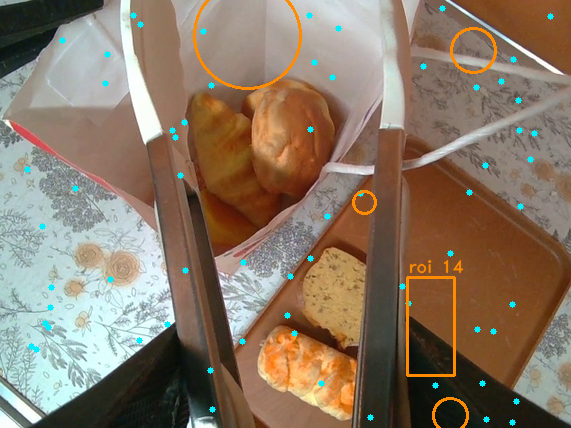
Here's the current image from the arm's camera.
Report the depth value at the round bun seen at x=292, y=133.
Roughly 273 millimetres

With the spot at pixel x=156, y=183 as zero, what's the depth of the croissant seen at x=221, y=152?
Roughly 207 millimetres

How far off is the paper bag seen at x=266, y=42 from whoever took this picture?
Roughly 317 millimetres

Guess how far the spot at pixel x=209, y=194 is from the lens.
Roughly 309 millimetres

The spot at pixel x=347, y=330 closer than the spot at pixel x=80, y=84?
No

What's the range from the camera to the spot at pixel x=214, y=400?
Roughly 74 millimetres

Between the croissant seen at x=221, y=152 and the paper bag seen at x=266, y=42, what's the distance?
Roughly 110 millimetres

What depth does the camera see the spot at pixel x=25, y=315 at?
Roughly 380 millimetres

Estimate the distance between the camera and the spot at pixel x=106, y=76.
Roughly 189 millimetres

